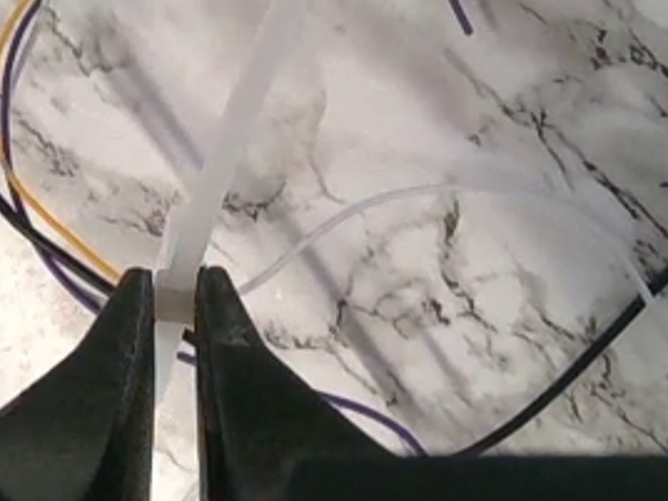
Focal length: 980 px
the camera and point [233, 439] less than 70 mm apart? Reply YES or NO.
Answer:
NO.
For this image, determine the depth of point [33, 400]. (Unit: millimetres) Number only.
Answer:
92
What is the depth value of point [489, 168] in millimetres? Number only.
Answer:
232
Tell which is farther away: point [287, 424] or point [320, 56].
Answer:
point [320, 56]
